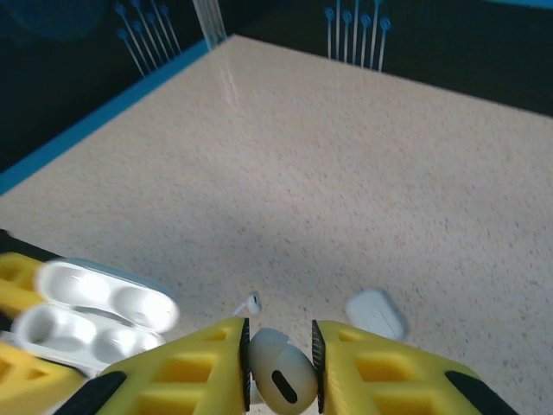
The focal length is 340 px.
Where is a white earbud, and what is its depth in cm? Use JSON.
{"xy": [282, 372], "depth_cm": 8.1}
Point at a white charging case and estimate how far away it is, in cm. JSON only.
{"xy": [100, 317], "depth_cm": 14.8}
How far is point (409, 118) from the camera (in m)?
0.535
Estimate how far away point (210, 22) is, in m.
0.793
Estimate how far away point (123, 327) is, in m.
0.150
